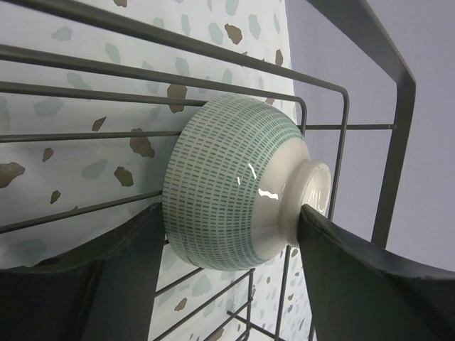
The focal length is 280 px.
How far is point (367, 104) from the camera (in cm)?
28.1
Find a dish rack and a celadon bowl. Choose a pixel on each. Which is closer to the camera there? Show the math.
Dish rack: pixel (352, 17), depth: about 6.3 cm
Celadon bowl: pixel (242, 174), depth: about 12.6 cm
Compare the depths: 6.3 < 12.6
Closer to the camera: dish rack
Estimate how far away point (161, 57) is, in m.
0.15
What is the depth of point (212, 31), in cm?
18.1
